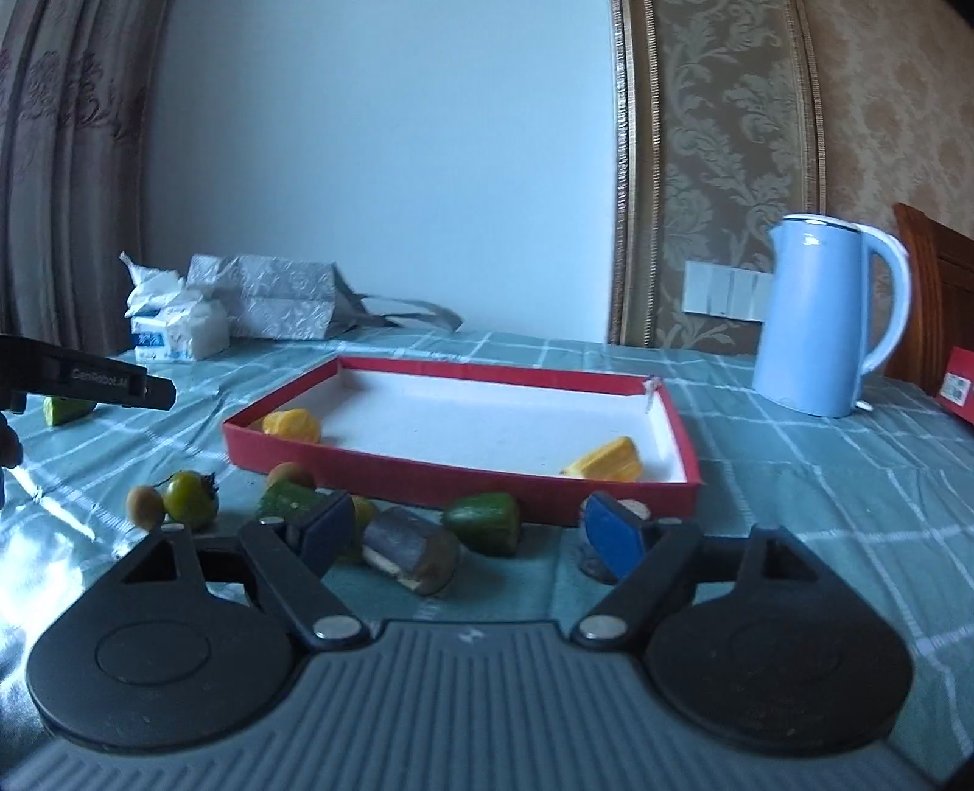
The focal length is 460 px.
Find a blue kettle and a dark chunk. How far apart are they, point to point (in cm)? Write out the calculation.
Blue kettle: pixel (821, 317), depth ≈ 40.3 cm
Dark chunk: pixel (411, 547), depth ≈ 19.0 cm
Gap in the image plane ≈ 45.7 cm
Depth gap = 40.3 − 19.0 = 21.3 cm
Distance = √(gap in the image plane² + depth gap²) = √(45.7² + 21.3²) = 50.4 cm
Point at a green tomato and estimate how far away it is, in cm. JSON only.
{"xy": [192, 498], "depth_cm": 21.9}
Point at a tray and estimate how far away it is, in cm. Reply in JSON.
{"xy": [457, 478], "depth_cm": 25.0}
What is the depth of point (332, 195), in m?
0.881
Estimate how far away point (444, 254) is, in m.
0.860
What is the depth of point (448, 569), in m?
0.196
